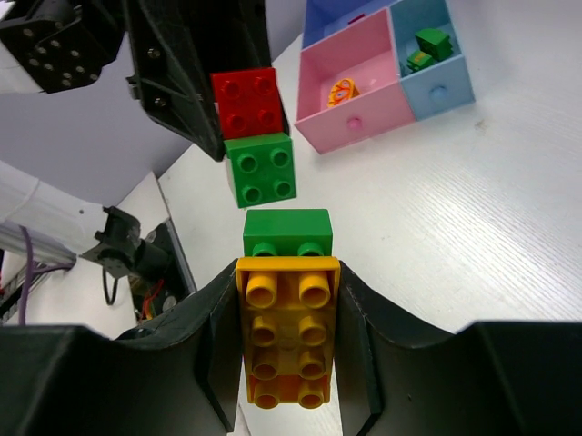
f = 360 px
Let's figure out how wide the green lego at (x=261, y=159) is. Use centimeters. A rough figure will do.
3 cm.
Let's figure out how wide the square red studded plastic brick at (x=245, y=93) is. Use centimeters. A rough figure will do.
3 cm.
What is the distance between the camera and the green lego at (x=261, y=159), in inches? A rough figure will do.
7 in.
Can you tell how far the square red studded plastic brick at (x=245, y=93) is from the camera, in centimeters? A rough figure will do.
18 cm.
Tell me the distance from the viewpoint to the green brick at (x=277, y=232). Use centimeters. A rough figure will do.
13 cm.
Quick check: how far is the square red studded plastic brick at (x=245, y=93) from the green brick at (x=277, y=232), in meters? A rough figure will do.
0.08 m.
